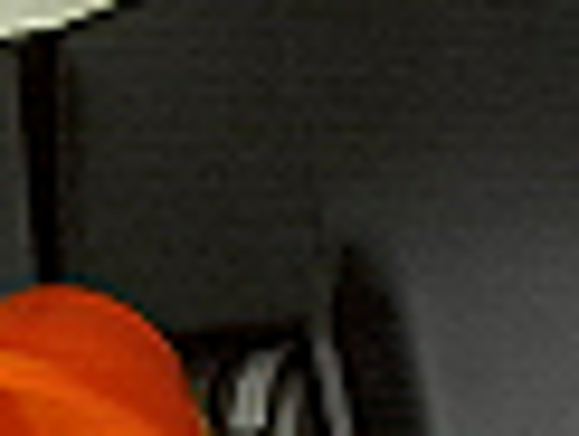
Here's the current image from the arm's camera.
* **the point at (498, 42) depth (from camera):** 0.45 meters.
* **the point at (431, 80) camera range:** 0.45 meters.
* **the point at (431, 33) rearward offset from the point at (298, 431):** 0.07 meters.
* **the point at (298, 251) camera range:** 0.49 meters.
* **d(the point at (298, 431), the point at (298, 251)):** 0.13 meters.
* **the point at (441, 222) camera range:** 0.45 meters.
* **depth at the point at (412, 194):** 0.45 meters.
